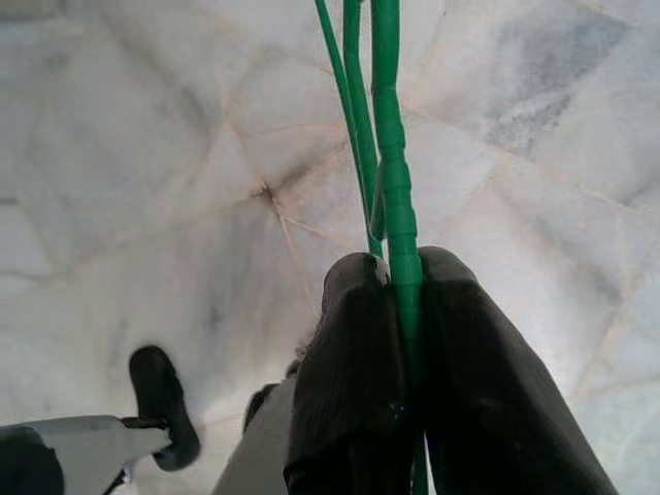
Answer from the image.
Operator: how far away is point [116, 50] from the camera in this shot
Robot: 680mm
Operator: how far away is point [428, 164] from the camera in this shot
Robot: 630mm
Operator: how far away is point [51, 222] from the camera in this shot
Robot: 676mm
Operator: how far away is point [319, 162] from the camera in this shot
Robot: 641mm
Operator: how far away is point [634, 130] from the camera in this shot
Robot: 609mm
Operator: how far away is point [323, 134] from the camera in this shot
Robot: 642mm
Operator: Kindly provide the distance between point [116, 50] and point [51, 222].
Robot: 301mm
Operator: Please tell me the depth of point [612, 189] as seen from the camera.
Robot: 607mm
